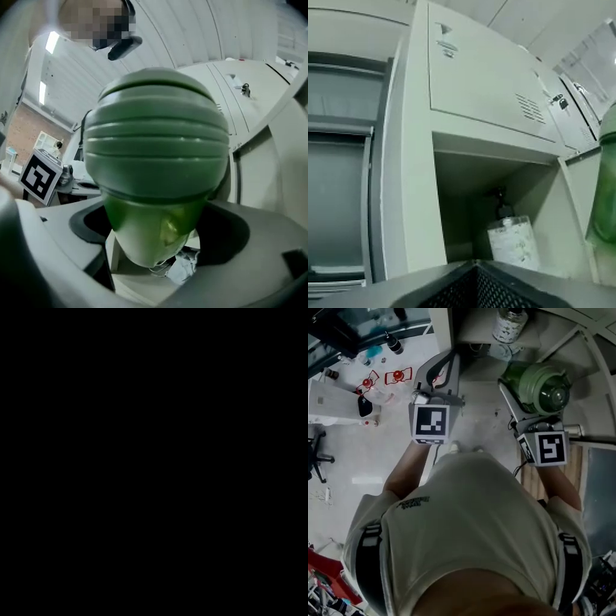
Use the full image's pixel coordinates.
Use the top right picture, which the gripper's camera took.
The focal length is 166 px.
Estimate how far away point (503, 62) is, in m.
0.341
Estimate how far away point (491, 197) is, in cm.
49.7
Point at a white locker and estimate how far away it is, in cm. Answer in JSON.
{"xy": [408, 169], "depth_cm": 13.4}
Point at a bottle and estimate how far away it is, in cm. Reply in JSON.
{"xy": [513, 241], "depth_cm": 22.8}
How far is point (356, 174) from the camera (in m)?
0.795
